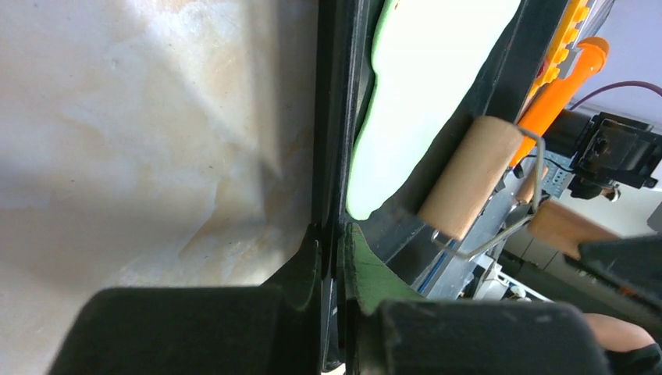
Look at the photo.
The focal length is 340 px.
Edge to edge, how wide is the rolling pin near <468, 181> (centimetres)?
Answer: The width across the rolling pin near <468, 181> works out to 4.0 cm.
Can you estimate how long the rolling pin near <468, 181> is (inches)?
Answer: The longest visible dimension of the rolling pin near <468, 181> is 3.9 in.
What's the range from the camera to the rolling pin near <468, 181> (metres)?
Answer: The distance from the camera to the rolling pin near <468, 181> is 0.260 m.
